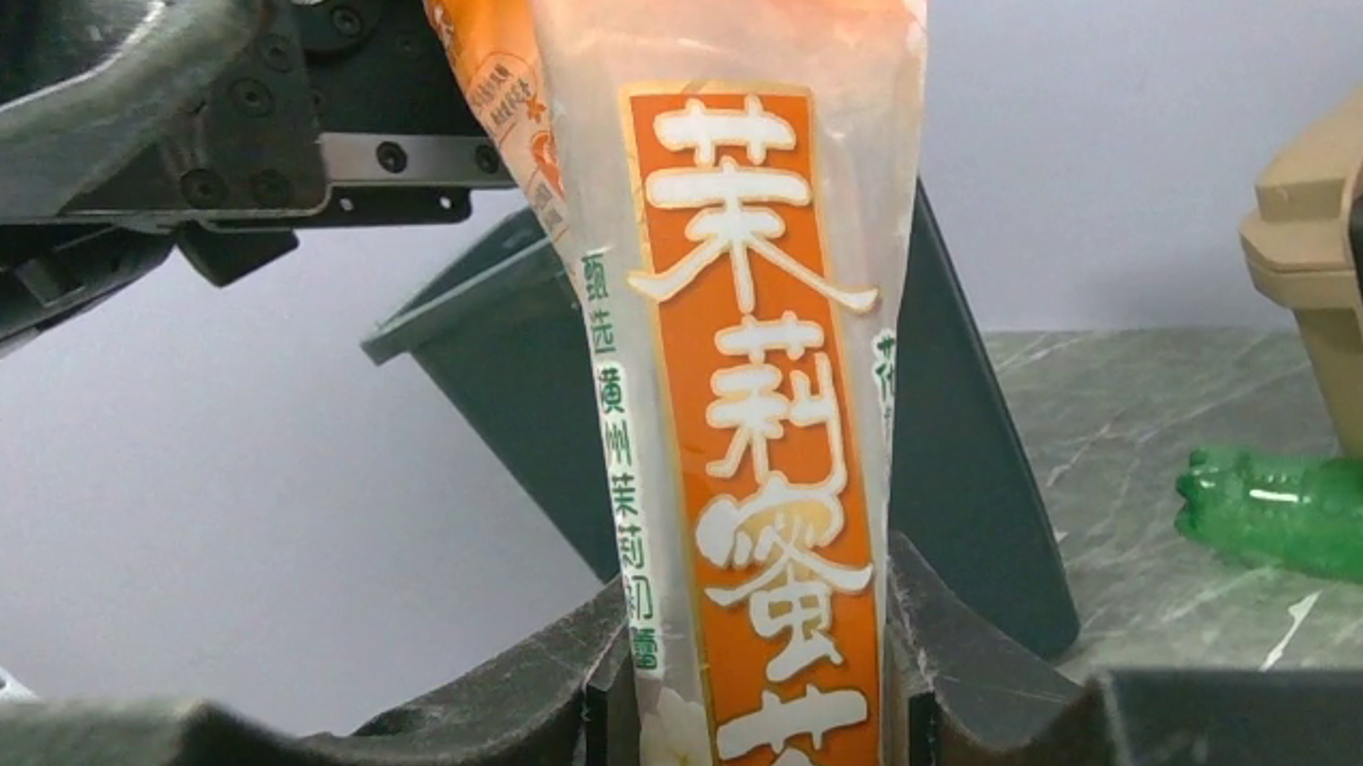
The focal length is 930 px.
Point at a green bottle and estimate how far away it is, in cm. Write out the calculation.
Pixel: (1338, 518)
Edges: (1339, 578), (1356, 461)
Size in the image = √((1356 - 1339)² + (578 - 461)²) = 118 px
Actual size ≈ 6.2 cm
Depth = focal length · actual size / size in the image = 930 · 6.2 / 118 = 48.9 cm
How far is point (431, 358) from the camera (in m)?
0.403
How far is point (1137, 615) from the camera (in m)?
0.543
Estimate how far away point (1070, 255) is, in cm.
86.5
